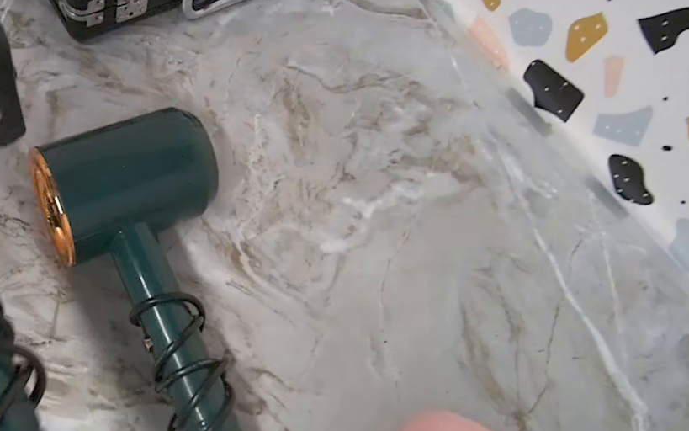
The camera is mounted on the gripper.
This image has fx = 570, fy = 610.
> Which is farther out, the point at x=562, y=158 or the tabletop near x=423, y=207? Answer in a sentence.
Between the point at x=562, y=158 and the tabletop near x=423, y=207, the greater distance from the camera belongs to the point at x=562, y=158.
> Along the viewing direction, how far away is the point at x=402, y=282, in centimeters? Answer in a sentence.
The distance from the camera to the point at x=402, y=282 is 46.1 cm.
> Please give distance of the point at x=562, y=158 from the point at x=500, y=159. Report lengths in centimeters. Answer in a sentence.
From the point at x=562, y=158 to the point at x=500, y=159 it is 6.2 cm.
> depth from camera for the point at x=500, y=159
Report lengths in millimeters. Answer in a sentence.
The point at x=500, y=159 has a depth from the camera of 558 mm.
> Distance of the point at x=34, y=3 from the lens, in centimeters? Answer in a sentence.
Along the camera's viewing axis, the point at x=34, y=3 is 44.4 cm out.
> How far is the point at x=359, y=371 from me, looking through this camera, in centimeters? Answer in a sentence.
The point at x=359, y=371 sits 41.2 cm from the camera.
